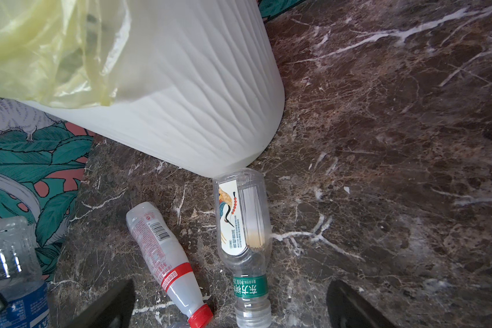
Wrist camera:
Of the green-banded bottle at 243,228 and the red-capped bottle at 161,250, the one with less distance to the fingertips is the green-banded bottle.
